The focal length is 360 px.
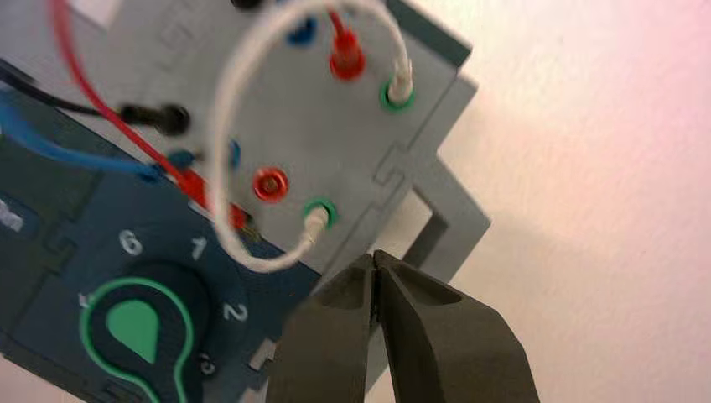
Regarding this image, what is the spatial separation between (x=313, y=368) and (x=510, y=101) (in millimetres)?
154

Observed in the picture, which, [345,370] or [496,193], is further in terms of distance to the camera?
[496,193]

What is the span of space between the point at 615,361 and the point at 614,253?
0.058 metres

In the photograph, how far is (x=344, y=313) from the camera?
0.273ft

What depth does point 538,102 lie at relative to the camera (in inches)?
6.67

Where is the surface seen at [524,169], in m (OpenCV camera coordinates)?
(0.084, -0.017, 0.171)

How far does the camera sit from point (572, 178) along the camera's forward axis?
0.171 m

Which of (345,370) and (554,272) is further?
(554,272)

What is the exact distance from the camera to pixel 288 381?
0.069m

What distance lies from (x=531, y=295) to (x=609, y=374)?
0.062m

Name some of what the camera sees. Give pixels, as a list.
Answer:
- white looped wire (220, 126)

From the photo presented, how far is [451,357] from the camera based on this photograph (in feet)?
0.231

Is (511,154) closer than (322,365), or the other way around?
(322,365)

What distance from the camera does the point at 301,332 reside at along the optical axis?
0.245ft

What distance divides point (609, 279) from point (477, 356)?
0.493ft

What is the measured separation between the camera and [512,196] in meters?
0.172

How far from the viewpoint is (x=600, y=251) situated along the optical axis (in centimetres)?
17.6

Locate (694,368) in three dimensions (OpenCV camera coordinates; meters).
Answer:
(0.178, 0.086, 0.184)
